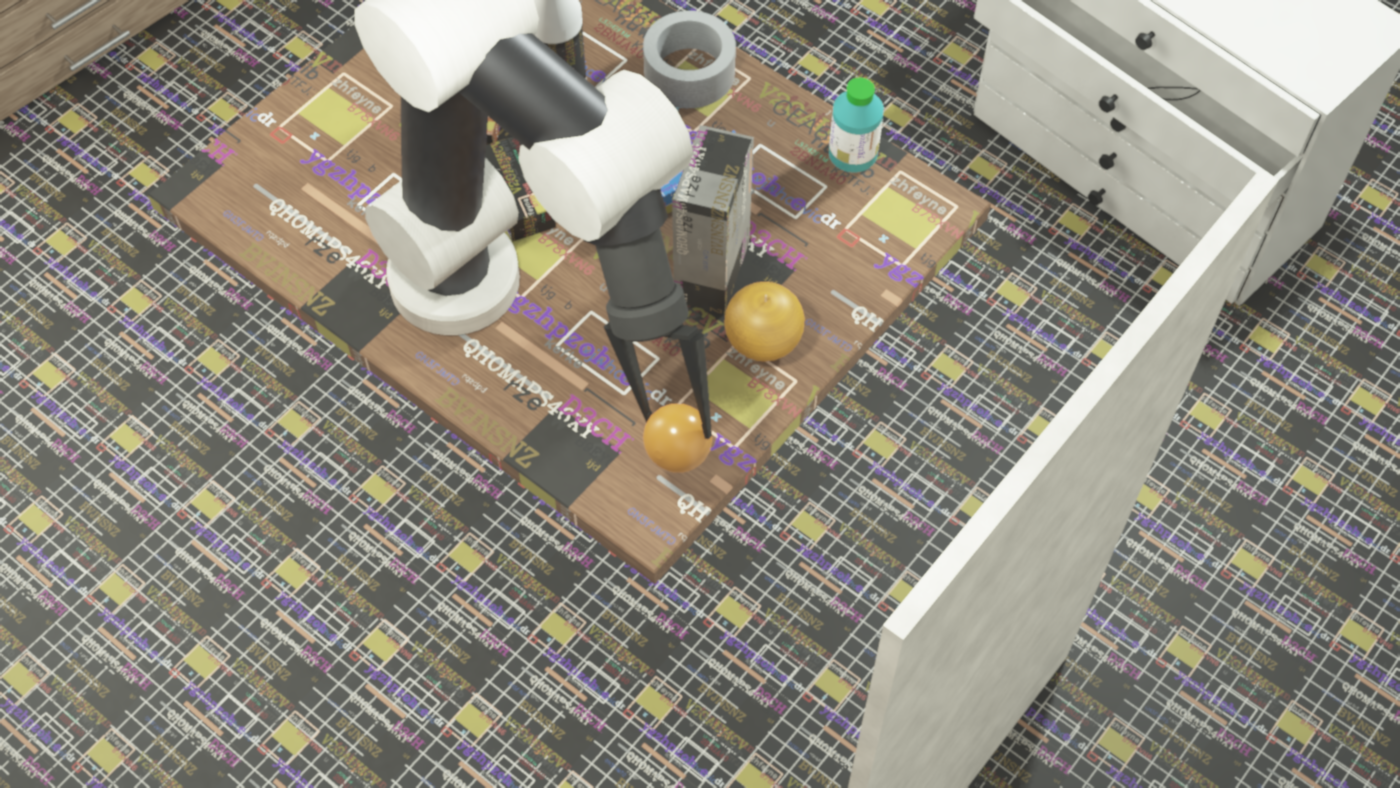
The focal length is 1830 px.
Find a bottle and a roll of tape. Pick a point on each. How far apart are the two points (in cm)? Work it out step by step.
Bottle: at (856, 127), depth ≈ 200.7 cm
Roll of tape: at (690, 37), depth ≈ 215.2 cm
Gap across the image ≈ 22.2 cm
Depth gap = 215.2 - 200.7 = 14.5 cm
Distance = √(gap across the image² + depth gap²) = √(22.2² + 14.5²) = 26.5 cm
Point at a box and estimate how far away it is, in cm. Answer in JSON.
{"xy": [712, 217], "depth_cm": 183.1}
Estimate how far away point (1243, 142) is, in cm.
285.4
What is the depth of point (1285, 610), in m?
2.773
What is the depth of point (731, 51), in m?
2.103
